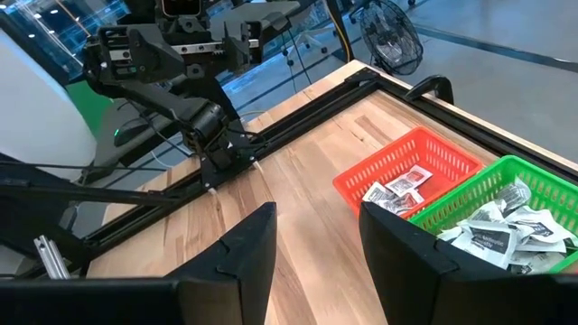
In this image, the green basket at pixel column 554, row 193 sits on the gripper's right.
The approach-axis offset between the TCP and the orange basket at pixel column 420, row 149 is 312 mm.
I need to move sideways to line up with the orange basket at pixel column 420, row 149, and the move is 173 mm right.
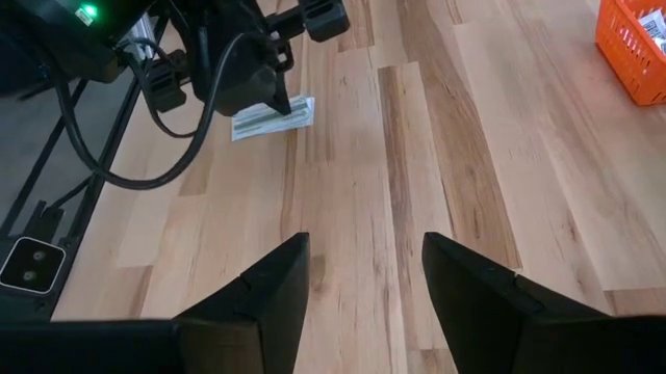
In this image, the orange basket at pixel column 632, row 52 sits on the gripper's right.
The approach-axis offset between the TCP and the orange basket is 190 mm.
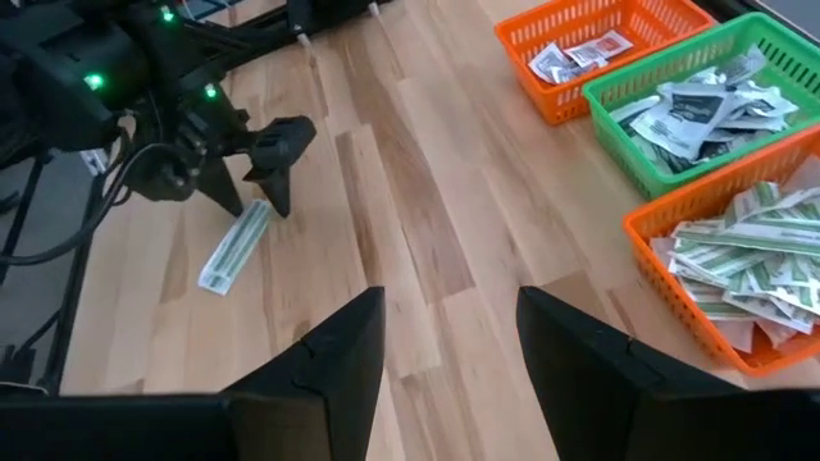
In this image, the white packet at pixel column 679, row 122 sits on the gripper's right.
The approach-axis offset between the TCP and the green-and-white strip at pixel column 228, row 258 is 282 mm.
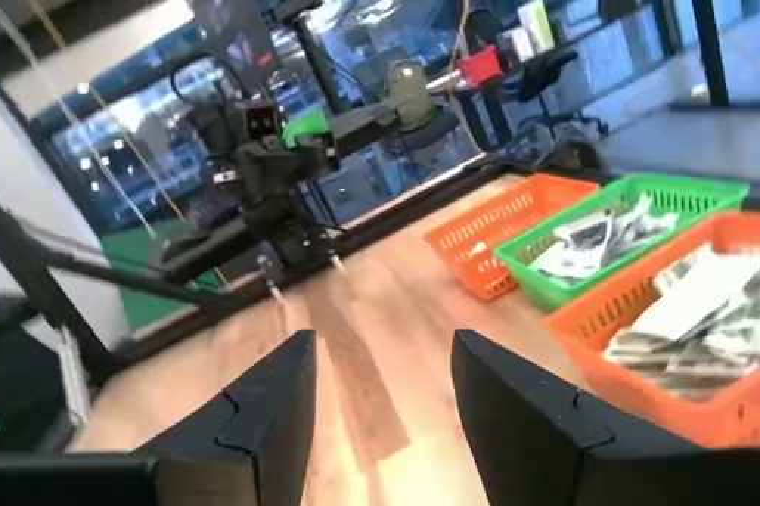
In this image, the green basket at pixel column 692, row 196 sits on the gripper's right.
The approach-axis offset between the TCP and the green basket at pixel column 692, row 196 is 268 mm.
